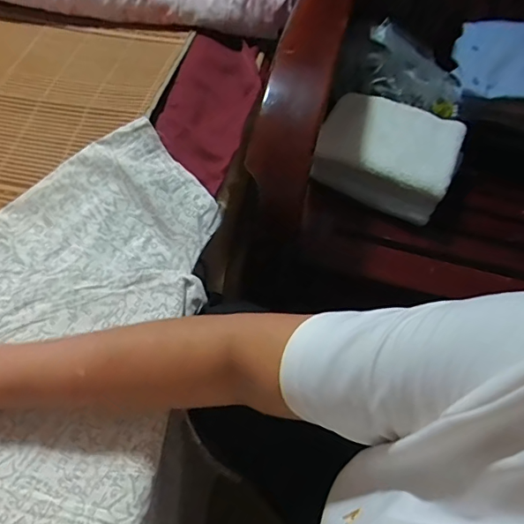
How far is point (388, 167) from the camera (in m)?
0.719
